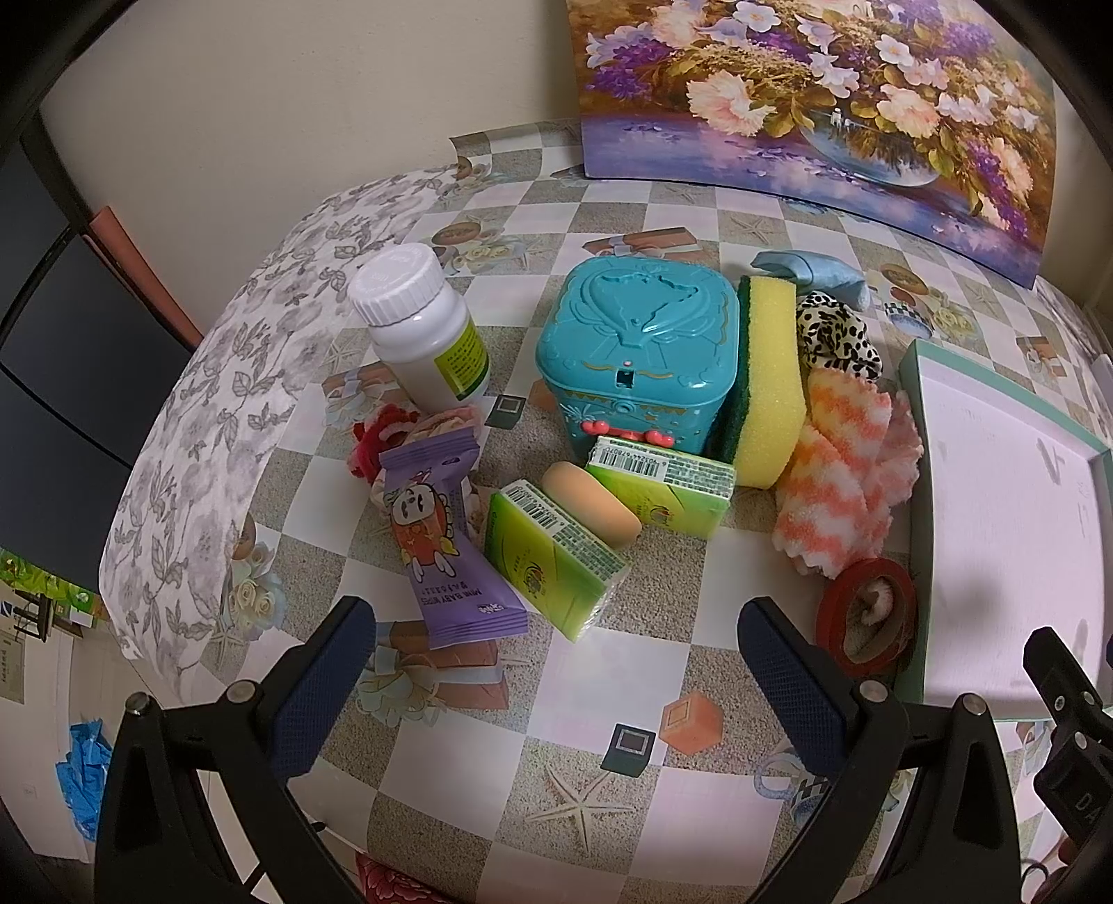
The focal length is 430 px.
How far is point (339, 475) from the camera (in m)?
0.262
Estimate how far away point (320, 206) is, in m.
0.520
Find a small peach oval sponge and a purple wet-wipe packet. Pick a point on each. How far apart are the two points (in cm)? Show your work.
Small peach oval sponge: at (592, 503), depth ≈ 17.6 cm
Purple wet-wipe packet: at (445, 535), depth ≈ 16.9 cm
Gap across the image ≈ 6.1 cm
Depth gap = 17.6 - 16.9 = 0.7 cm
Straight-line distance = √(gap across the image² + depth gap²) = √(6.1² + 0.7²) = 6.1 cm
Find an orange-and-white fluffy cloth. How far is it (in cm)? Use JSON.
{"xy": [844, 479], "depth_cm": 14.9}
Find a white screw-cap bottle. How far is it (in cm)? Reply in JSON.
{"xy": [424, 326], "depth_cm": 20.1}
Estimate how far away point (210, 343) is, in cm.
40.5
